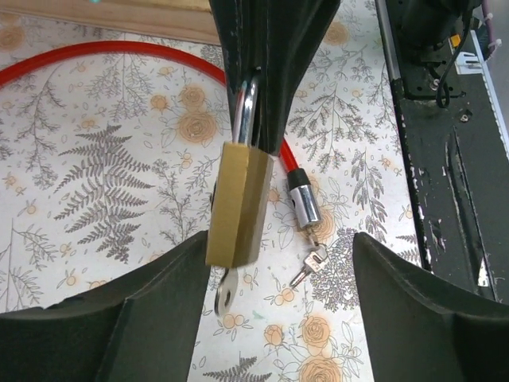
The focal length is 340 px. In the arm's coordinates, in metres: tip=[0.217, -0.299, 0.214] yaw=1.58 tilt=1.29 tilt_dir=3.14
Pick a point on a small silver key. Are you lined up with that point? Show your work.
Small silver key: pixel (315, 262)
Going straight down, the gripper lands at: (278, 296)
Error right in the image ≈ 0.036 m
Error up in the image ≈ 0.034 m
Image right, in the arm's axes = (cos(yaw), sin(yaw)) = (cos(1.58), sin(1.58)) = (-0.009, 1.000)
Image up, in the arm's axes = (-sin(yaw), cos(yaw)) = (-1.000, -0.009)
Move = error right × image right + error up × image up = 0.036 × (-0.009, 1.000) + 0.034 × (-1.000, -0.009) = (-0.034, 0.036) m
Goal = tip + move = (0.217, -0.299) + (-0.034, 0.036) = (0.183, -0.263) m
Distance to move = √((-0.034)² + 0.036²) = 0.050 m
Lined up (within 0.02 m)? 0.050 ≥ 0.02, so no
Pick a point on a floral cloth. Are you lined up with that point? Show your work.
Floral cloth: pixel (86, 147)
Going straight down, the gripper lands at: (278, 296)
Error right in the image ≈ -0.213 m
Error up in the image ≈ 0.154 m
Image right, in the arm's axes = (cos(yaw), sin(yaw)) = (cos(1.58), sin(1.58)) = (-0.009, 1.000)
Image up, in the arm's axes = (-sin(yaw), cos(yaw)) = (-1.000, -0.009)
Move = error right × image right + error up × image up = -0.213 × (-0.009, 1.000) + 0.154 × (-1.000, -0.009) = (-0.152, -0.214) m
Goal = tip + move = (0.217, -0.299) + (-0.152, -0.214) = (0.065, -0.513) m
Distance to move = √((-0.152)² + (-0.214)²) = 0.262 m
Lined up (within 0.02 m)? 0.262 ≥ 0.02, so no
